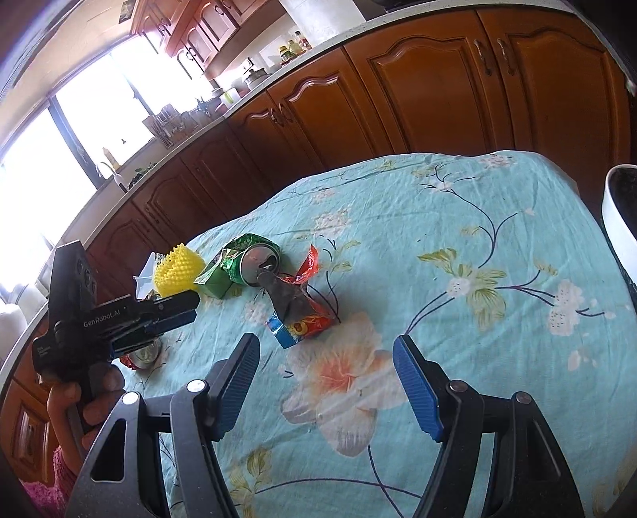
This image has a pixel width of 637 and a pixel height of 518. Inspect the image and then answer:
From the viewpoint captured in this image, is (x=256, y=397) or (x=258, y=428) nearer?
(x=258, y=428)

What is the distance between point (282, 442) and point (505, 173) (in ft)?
1.142

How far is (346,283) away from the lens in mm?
226

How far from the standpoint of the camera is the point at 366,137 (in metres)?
0.841

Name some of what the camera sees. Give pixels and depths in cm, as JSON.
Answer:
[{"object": "wrapper", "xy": [299, 311], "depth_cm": 20.1}, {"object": "can", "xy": [255, 261], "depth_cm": 26.7}]

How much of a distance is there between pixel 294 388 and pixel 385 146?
0.910 m

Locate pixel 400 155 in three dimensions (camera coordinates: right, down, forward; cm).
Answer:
(17.5, -27.0, 49.6)

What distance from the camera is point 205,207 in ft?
4.106

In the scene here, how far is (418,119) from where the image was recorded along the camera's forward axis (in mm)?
657

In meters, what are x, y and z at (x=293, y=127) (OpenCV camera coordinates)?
(-0.142, -0.679, 0.994)

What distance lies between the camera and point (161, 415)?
0.186ft

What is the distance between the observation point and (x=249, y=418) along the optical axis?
0.557ft

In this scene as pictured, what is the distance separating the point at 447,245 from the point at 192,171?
1380 mm

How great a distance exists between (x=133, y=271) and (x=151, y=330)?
1172 mm

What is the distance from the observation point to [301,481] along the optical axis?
0.118m

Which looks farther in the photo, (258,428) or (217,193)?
(217,193)

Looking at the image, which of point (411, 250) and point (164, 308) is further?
point (411, 250)

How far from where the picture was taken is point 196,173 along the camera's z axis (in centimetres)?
116.1
